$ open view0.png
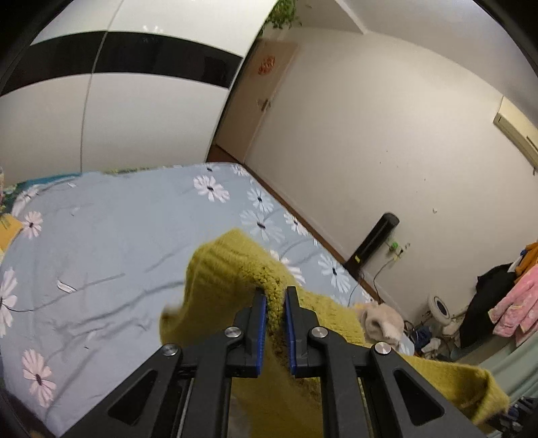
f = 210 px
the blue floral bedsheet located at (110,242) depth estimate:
2.0 feet
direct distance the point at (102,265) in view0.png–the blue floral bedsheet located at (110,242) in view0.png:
0.4 feet
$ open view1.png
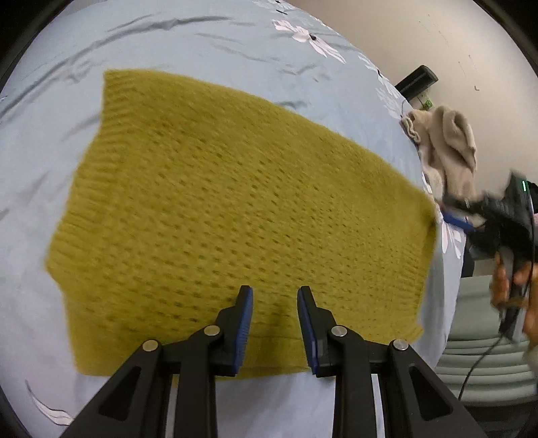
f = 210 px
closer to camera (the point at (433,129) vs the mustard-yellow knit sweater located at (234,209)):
the mustard-yellow knit sweater located at (234,209)
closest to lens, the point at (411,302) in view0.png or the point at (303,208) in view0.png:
the point at (411,302) in view0.png
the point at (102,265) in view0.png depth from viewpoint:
1.7 feet
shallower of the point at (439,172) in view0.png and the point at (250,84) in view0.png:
the point at (439,172) in view0.png
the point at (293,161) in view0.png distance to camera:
7.9 feet
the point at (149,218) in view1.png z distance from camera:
0.3 feet
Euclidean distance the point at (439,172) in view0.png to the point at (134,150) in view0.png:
8.1 feet
